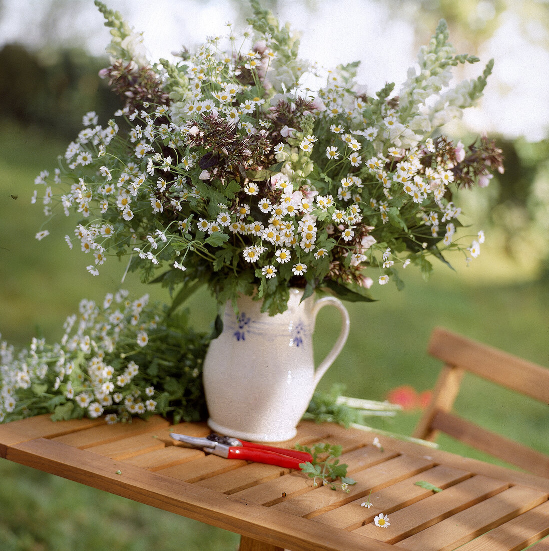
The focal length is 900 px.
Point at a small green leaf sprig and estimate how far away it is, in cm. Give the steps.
Location: (327, 466)
Opposite edges: (298, 444), (349, 490)
Apparent span = sqrt((349 - 298)^2 + (490 - 444)^2) = 69 px
Real span: about 9.0 cm
Depth = focal length * real span / apparent span = 900 * 9.0 / 69 = 117.4 cm
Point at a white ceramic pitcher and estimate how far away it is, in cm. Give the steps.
Location: (265, 368)
Opposite edges: (226, 434), (310, 296)
Apparent span = sqrt((310 - 226)^2 + (434 - 296)^2) = 162 px
Real span: about 22.5 cm
Depth = focal length * real span / apparent span = 900 * 22.5 / 162 = 125.0 cm
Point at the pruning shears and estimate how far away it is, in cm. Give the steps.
Location: (245, 450)
Opposite edges: (169, 435), (312, 460)
Apparent span = sqrt((312 - 169)^2 + (460 - 435)^2) = 145 px
Real span: about 19.5 cm
Depth = focal length * real span / apparent span = 900 * 19.5 / 145 = 121.0 cm
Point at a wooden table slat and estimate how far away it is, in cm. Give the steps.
Location: (356, 490)
Opposite edges: (273, 508), (432, 462)
Apparent span = sqrt((432 - 273)^2 + (508 - 462)^2) = 166 px
Real span: about 21.4 cm
Depth = focal length * real span / apparent span = 900 * 21.4 / 166 = 116.0 cm
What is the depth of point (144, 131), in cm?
115.1
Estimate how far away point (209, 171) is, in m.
1.111
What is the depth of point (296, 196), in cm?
112.2
